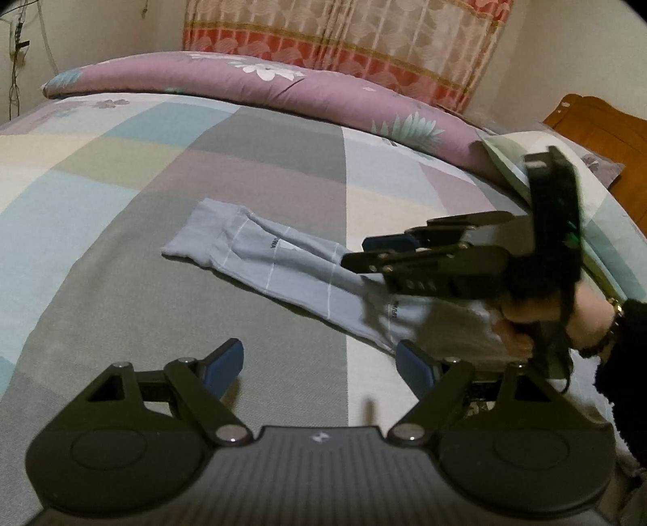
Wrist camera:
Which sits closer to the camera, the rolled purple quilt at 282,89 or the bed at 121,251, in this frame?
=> The bed is closer to the camera.
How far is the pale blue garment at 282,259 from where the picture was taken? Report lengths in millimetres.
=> Maybe 259 millimetres.
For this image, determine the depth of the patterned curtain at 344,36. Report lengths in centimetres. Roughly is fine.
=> The camera is 165 centimetres from the patterned curtain at 344,36.
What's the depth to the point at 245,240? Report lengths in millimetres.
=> It's 265 millimetres away.
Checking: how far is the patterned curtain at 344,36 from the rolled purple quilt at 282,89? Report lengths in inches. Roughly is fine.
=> They're about 65 inches apart.
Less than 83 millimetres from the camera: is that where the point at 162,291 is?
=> No.
